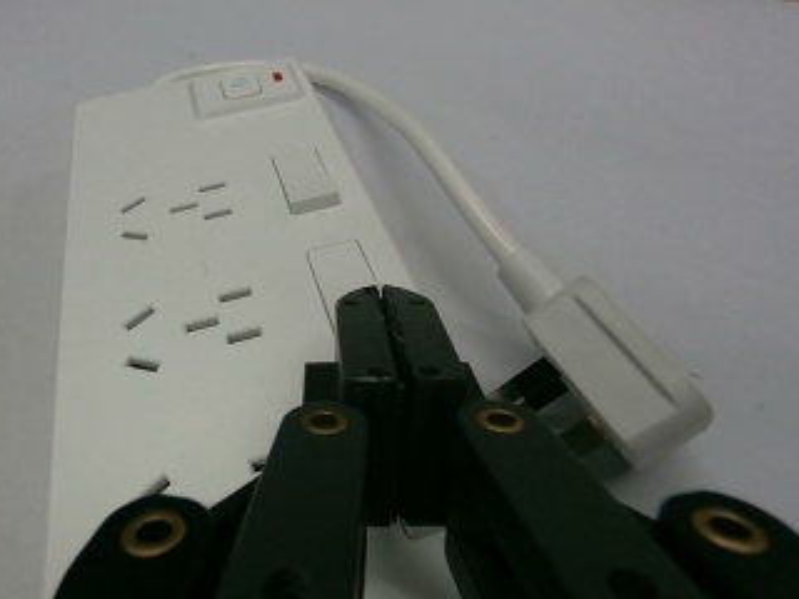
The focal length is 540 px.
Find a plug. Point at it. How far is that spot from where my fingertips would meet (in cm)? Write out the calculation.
Where the fingertips would meet: at (376, 330), depth ≈ 11.2 cm
Plug: at (645, 405), depth ≈ 9.7 cm
Ahead = object depth − fingertip depth = 9.7 − 11.2 = -1.5 cm
Right of the fingertips ≈ 4.7 cm
Down from the fingertips ≈ 1.3 cm
Straight-line distance = √(ahead² + right² + down²) = √((-1.5)² + 4.7² + 1.3²) = 5.1 cm
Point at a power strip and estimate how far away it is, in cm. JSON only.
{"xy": [225, 233], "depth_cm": 14.5}
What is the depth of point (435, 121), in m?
0.21
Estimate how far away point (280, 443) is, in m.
0.07
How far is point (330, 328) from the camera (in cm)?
11.5
